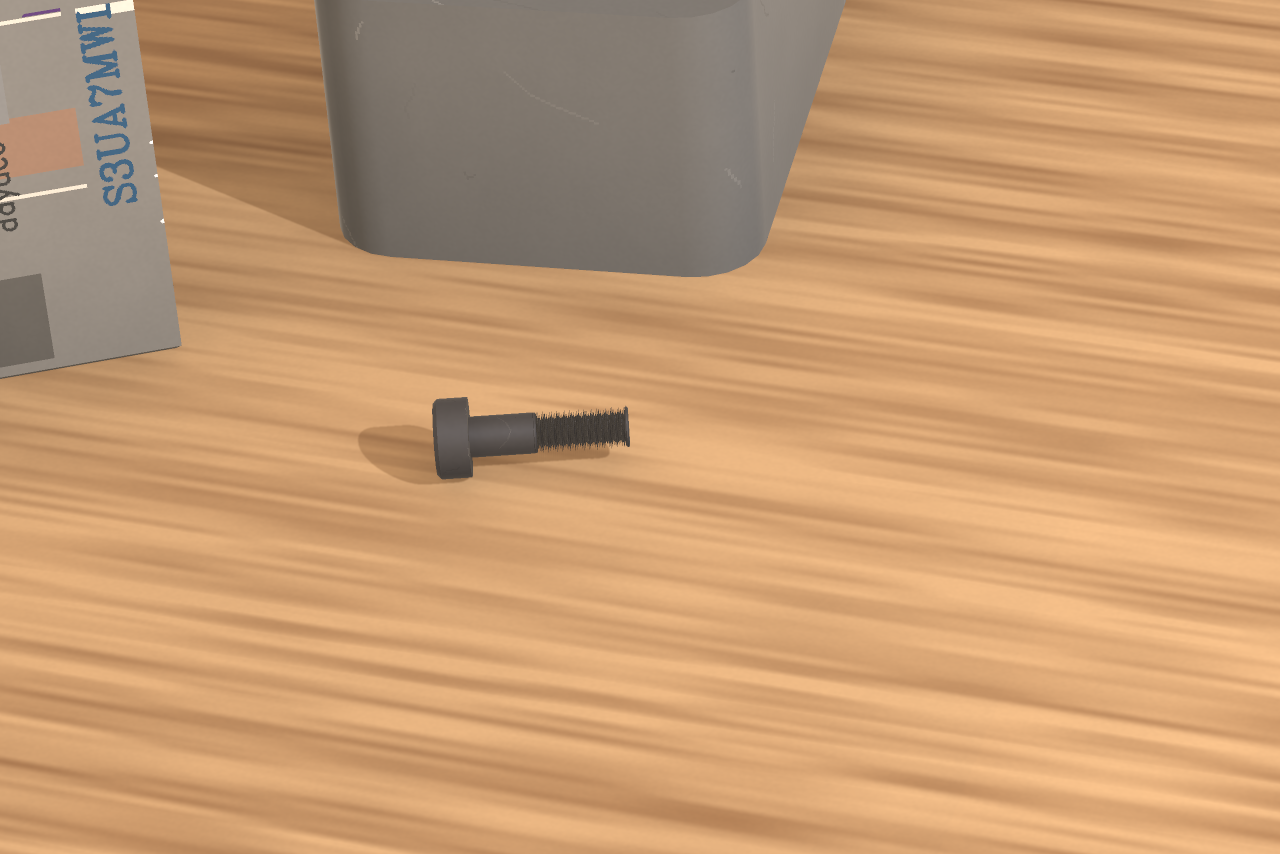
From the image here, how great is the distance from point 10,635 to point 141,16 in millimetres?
163

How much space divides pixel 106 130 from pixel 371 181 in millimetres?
50

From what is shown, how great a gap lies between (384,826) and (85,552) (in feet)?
0.248

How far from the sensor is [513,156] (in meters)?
0.690

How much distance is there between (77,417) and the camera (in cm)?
67.6

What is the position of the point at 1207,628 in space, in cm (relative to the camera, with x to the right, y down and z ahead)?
(7.6, 2.7, 62.1)

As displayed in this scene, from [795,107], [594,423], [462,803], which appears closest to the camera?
[462,803]

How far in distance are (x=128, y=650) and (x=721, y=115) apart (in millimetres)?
121

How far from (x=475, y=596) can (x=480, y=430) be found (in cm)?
2.9

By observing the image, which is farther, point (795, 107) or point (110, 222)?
point (795, 107)

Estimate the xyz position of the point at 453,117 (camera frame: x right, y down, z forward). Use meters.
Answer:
(-0.027, -0.046, 0.688)

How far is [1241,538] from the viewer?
63.7cm

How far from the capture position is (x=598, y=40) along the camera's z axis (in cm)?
67.5

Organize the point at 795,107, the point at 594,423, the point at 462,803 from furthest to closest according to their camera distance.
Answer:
the point at 795,107
the point at 594,423
the point at 462,803

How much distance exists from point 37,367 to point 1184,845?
195 mm

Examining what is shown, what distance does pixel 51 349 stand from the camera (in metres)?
0.683

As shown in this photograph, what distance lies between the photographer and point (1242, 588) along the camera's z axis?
0.628m

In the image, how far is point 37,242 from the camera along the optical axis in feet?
2.205

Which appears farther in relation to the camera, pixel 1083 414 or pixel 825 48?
pixel 825 48

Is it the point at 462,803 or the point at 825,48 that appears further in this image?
the point at 825,48

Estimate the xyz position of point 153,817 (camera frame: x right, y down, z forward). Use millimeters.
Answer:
(-63, 50, 602)

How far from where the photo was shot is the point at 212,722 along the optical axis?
61.8 cm

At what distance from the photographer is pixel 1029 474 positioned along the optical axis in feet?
2.137
